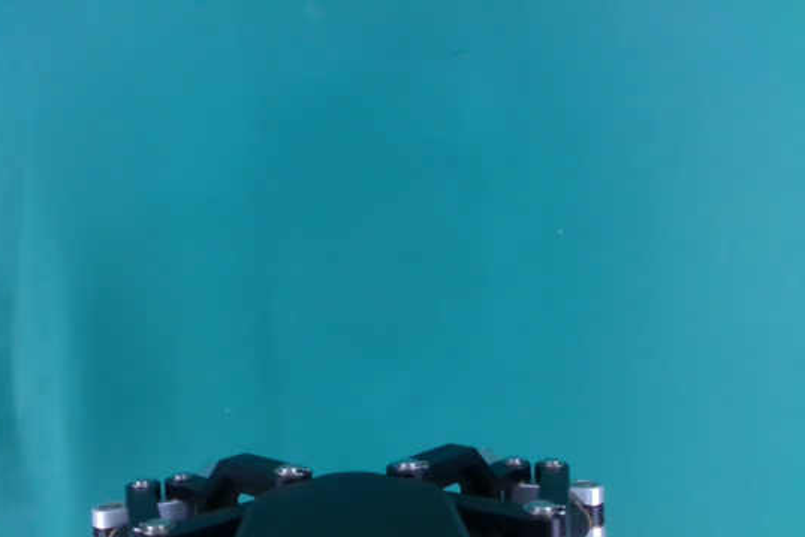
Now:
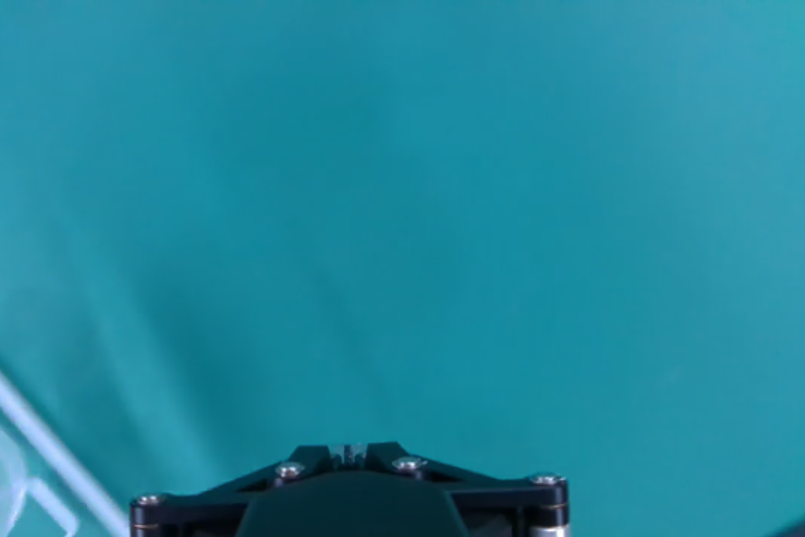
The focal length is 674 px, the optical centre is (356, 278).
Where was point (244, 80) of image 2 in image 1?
[262, 113]
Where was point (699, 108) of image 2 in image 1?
[684, 313]
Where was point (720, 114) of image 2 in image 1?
[701, 326]
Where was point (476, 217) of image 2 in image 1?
[437, 335]
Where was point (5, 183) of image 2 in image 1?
out of view
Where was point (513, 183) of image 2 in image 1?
[485, 316]
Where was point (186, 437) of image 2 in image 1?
[62, 447]
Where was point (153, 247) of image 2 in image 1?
[105, 242]
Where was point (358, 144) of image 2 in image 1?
[350, 220]
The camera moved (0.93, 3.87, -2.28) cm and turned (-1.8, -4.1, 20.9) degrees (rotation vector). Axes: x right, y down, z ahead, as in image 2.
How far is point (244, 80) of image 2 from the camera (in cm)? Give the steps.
Match in image 1: (262, 113)
Lens distortion: small
Without the rotation = (262, 113) rotated by (1.8, 4.1, -20.9) degrees = (253, 128)
Shift in y = 128 - 80 = 48 px
Pixels from centre = 128 - 278 = -150 px
Depth = (focal length * move down - pixels from centre * move ahead) / shift = (674 * 3.87 - (-150) * (-2.28)) / 48 = (2608.38 - 342) / 48 = 2266.38 / 48 = 47.2 cm
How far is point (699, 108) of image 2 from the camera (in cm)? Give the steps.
Match in image 1: (684, 313)
Lens distortion: small
Without the rotation = (684, 313) rotated by (1.8, 4.1, -20.9) degrees = (732, 160)
Shift in y = 160 - 108 = 52 px
Pixels from centre = 160 - 278 = -118 px
Depth = (focal length * move down - pixels from centre * move ahead) / shift = (674 * 3.87 - (-118) * (-2.28)) / 52 = (2608.38 - 269.04) / 52 = 2339.34 / 52 = 45.0 cm
